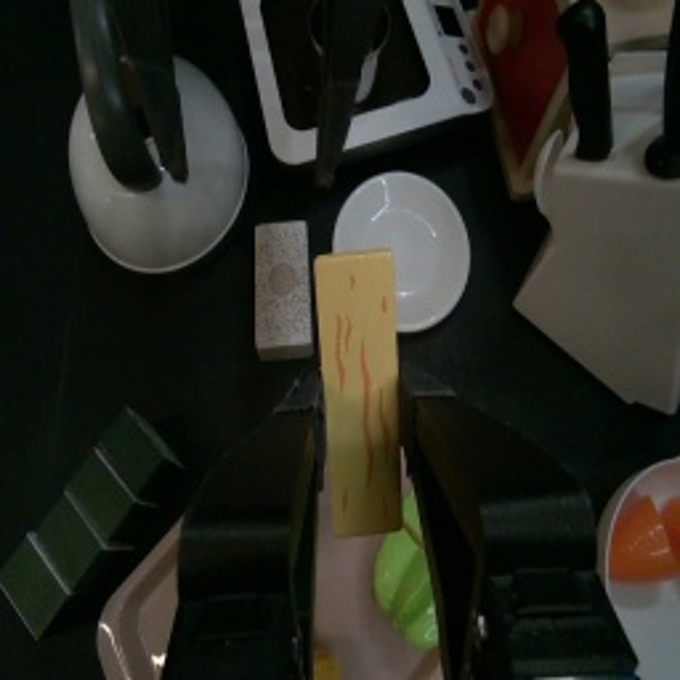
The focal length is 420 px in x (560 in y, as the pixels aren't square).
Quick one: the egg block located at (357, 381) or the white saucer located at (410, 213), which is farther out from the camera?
the white saucer

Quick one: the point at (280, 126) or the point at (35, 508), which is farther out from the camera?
the point at (280, 126)

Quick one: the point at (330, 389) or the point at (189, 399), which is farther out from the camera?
the point at (189, 399)

